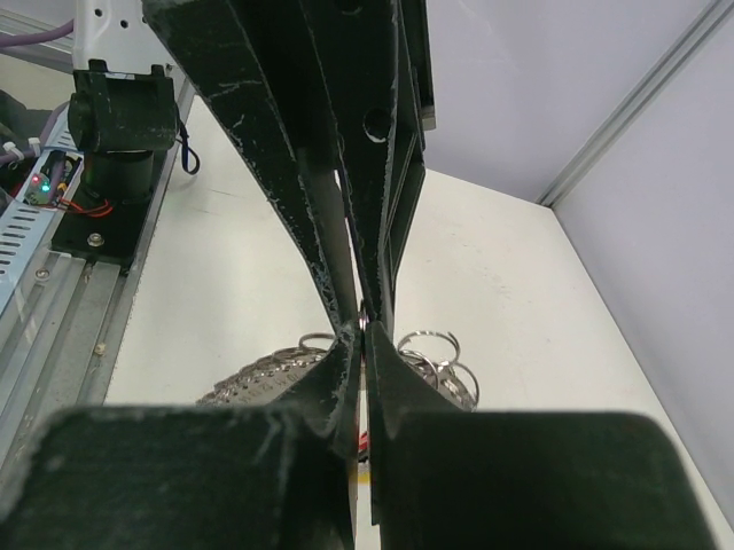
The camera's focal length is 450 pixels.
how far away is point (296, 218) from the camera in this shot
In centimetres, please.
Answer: 14.0 cm.
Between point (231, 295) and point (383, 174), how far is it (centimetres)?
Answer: 36.4 cm.
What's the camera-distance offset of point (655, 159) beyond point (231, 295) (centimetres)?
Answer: 29.8 cm.
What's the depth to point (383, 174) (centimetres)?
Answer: 13.0 cm.
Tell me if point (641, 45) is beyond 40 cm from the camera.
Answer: Yep.
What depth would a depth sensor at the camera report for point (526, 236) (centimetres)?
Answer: 80.4 cm.
